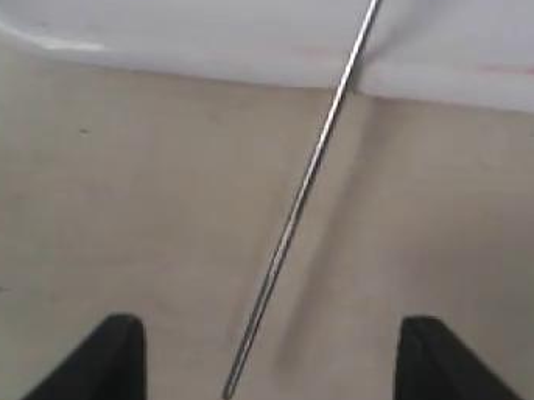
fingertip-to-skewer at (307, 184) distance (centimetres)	6.5
